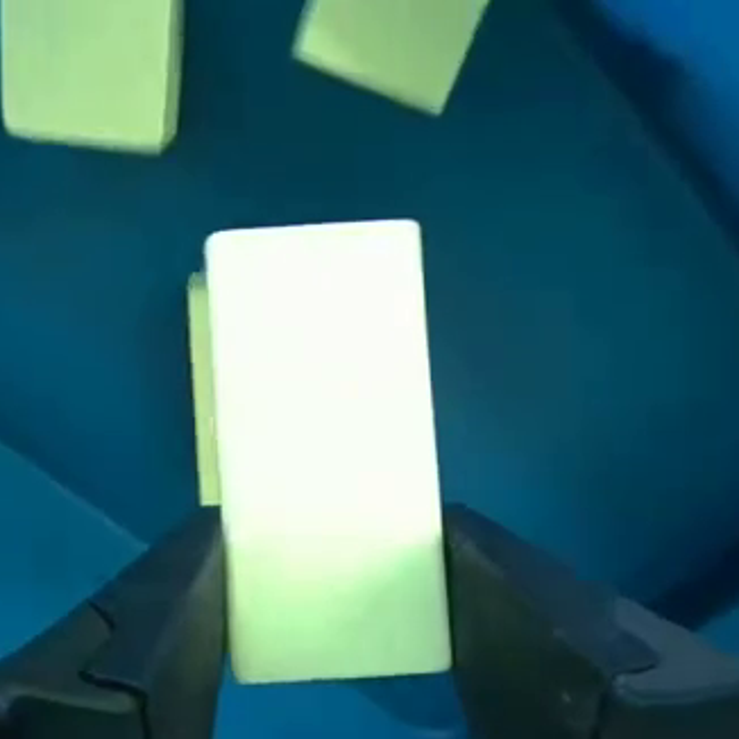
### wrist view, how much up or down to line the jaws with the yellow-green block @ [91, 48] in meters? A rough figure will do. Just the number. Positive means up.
0.07

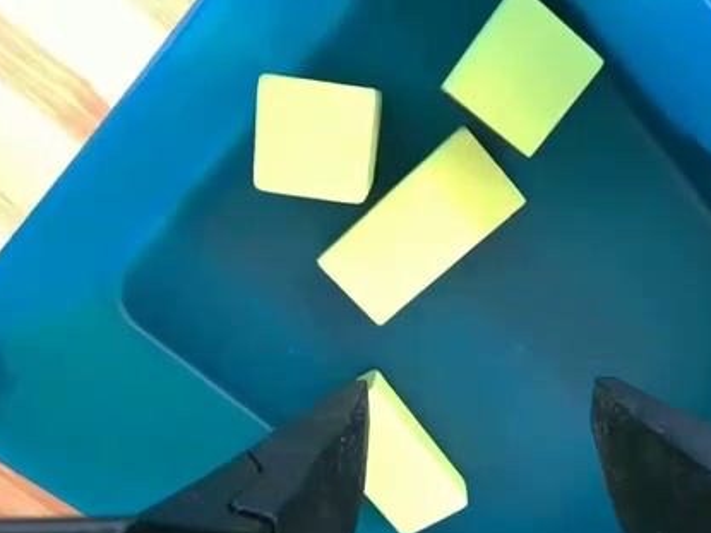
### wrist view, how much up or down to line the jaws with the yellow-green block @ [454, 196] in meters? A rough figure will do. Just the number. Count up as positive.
0.03

